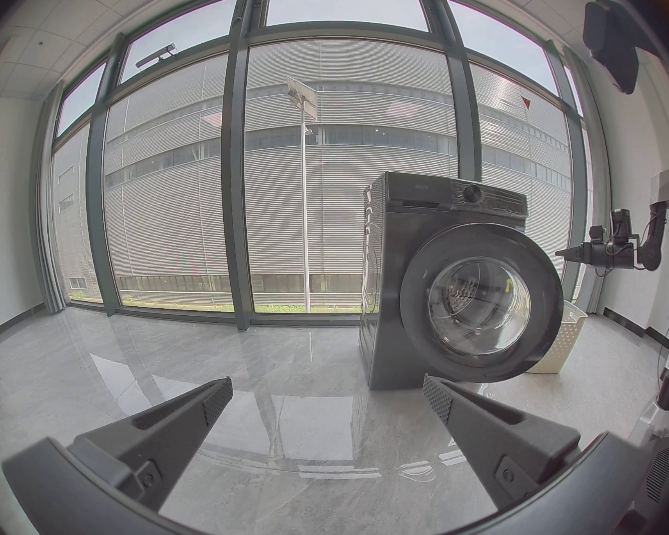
Operator: Where along the depth axis is the spot at <282, 142>, counting from the camera?
[A] 1558 mm
[B] 1099 mm
[C] 775 mm
[D] 2209 mm
Robot: B
Operator: depth of the lamp post near <305, 198>
[A] 2148 mm
[B] 1183 mm
Robot: B
Operator: Determine the distance from the lamp post near <305, 198> to the slatted building near <175, 175>.
[A] 1729 mm
[B] 3206 mm
[C] 5945 mm
[D] 932 mm
Robot: D
Operator: What's the camera depth reading for the slatted building near <175, 175>?
[A] 3451 mm
[B] 1080 mm
[C] 1931 mm
Robot: B
Operator: Let me know the depth of the spot at <265, 265>.
[A] 1275 mm
[B] 882 mm
Robot: A
Operator: What depth does the camera see the spot at <257, 214> at?
[A] 849 mm
[B] 602 mm
[C] 427 mm
[D] 1196 mm
Robot: D
